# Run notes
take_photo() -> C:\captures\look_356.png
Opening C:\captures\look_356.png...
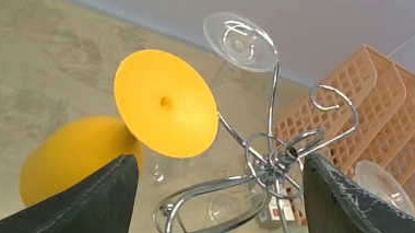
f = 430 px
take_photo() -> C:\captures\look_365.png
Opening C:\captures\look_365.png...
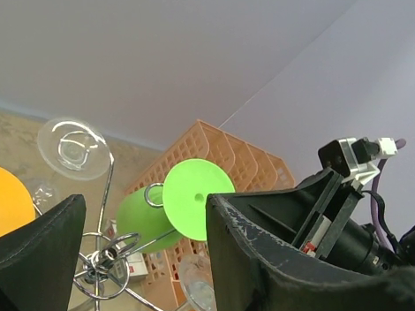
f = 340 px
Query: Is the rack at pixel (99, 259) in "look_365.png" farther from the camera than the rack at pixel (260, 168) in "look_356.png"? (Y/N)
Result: N.
